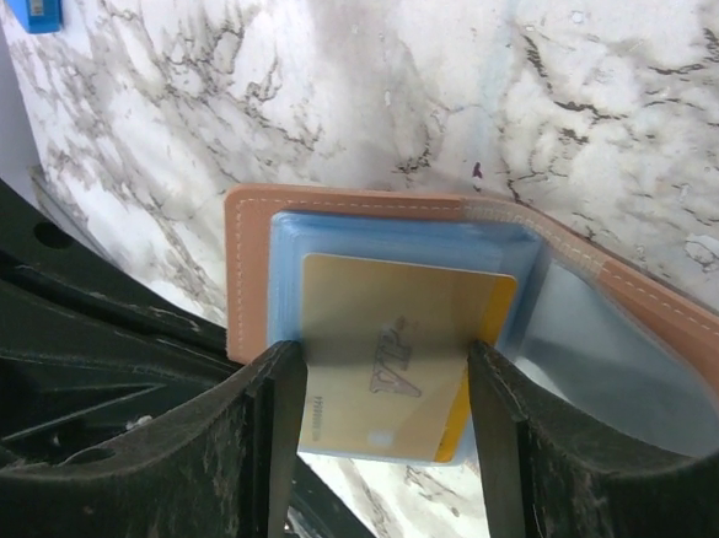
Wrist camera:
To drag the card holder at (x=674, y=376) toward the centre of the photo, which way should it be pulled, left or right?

left

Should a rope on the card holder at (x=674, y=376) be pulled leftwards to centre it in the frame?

yes

